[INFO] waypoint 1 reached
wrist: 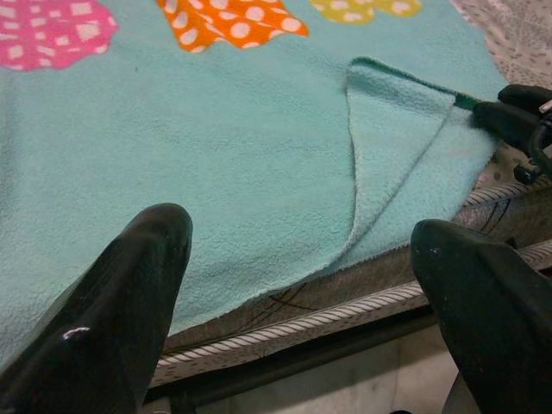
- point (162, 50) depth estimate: 30.1 cm
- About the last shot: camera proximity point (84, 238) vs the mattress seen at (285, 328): point (84, 238)
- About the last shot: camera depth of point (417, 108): 28.2 cm
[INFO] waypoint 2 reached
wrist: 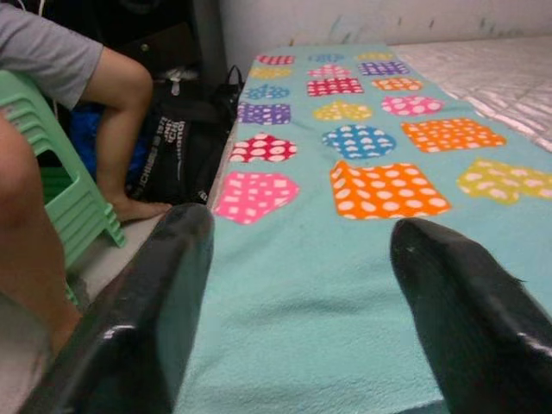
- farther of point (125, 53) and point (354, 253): point (125, 53)
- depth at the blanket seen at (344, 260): 33.8 cm
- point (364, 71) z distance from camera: 97.1 cm
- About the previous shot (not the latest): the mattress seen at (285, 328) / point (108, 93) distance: 21.8 cm
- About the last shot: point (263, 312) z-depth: 29.2 cm
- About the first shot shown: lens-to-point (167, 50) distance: 30.2 cm
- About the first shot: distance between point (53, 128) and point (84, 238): 9.4 cm
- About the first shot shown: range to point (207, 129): 25.1 cm
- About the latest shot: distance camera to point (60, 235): 80.5 cm
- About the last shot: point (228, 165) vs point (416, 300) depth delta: 44.9 cm
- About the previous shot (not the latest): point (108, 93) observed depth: 26.4 cm
